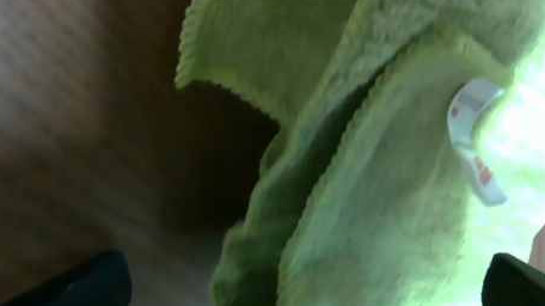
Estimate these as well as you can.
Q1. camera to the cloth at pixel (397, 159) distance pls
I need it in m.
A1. 0.098 m

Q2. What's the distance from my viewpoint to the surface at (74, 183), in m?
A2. 0.093 m

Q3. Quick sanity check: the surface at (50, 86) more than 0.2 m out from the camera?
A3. nope

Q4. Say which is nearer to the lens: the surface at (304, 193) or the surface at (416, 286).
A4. the surface at (304, 193)

